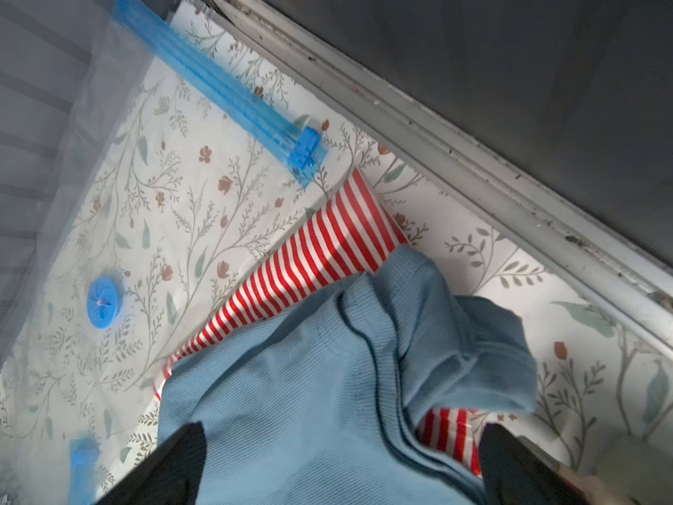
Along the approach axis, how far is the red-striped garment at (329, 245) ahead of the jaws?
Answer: approximately 135 millimeters
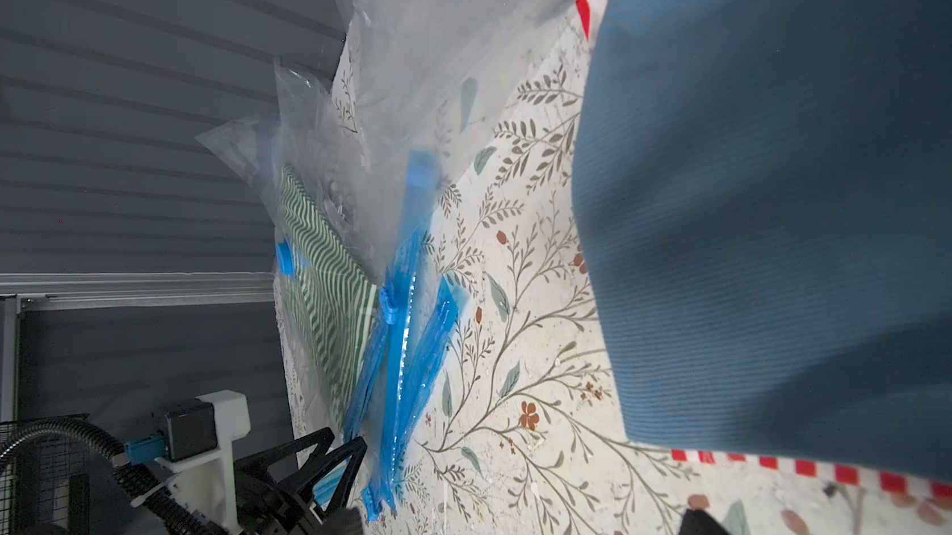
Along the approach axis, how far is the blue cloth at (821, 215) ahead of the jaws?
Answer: approximately 31 millimeters
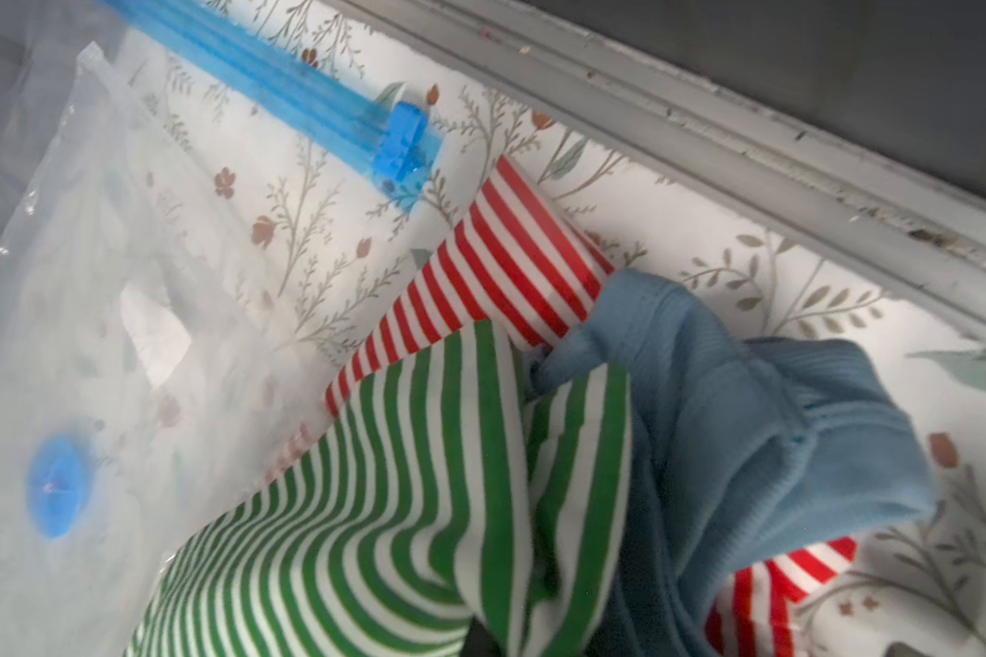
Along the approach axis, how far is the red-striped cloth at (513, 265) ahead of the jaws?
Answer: approximately 108 millimeters
